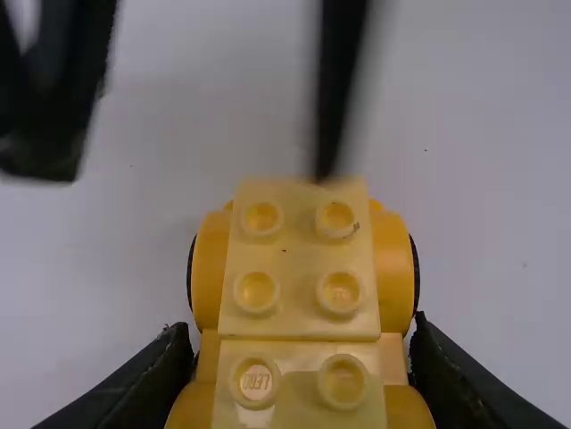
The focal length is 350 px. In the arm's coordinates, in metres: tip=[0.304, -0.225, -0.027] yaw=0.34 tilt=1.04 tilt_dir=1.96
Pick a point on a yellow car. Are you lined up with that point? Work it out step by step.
Yellow car: pixel (298, 258)
Where the gripper would land if lowered straight down: (294, 344)
Offset right in the picture: about 0.003 m
Offset up in the picture: about 0.009 m
Picture right, in the arm's axes = (cos(yaw), sin(yaw)) = (cos(0.34), sin(0.34)) = (0.943, 0.333)
Picture up, in the arm's axes = (-sin(yaw), cos(yaw)) = (-0.333, 0.943)
Move = offset right * picture right + offset up * picture up = 0.003 * (0.943, 0.333) + 0.009 * (-0.333, 0.943) = (0.000, 0.009) m
Target = tip + move = (0.304, -0.225) + (0.000, 0.009) = (0.304, -0.216) m
Length of the move = sqrt(0.000^2 + 0.009^2) = 0.009 m
Lined up (within 0.02 m)? 0.009 < 0.02, so yes
